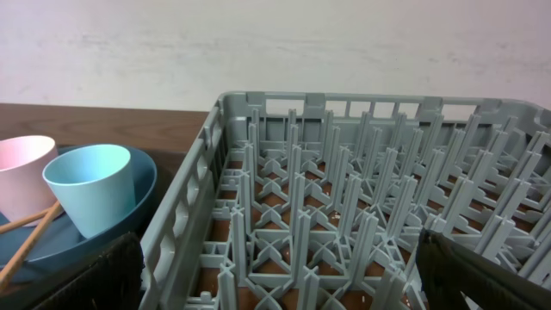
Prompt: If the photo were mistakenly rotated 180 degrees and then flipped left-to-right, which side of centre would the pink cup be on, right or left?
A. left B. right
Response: A. left

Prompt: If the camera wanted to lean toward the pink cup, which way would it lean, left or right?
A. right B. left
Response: B. left

